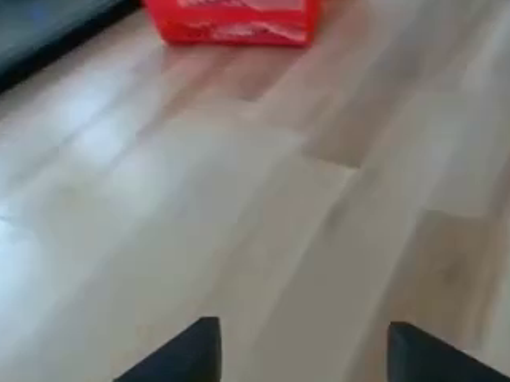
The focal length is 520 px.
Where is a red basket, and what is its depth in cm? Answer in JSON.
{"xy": [211, 5], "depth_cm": 39.4}
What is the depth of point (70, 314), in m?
0.24
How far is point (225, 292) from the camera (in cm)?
24.3
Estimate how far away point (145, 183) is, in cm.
30.4
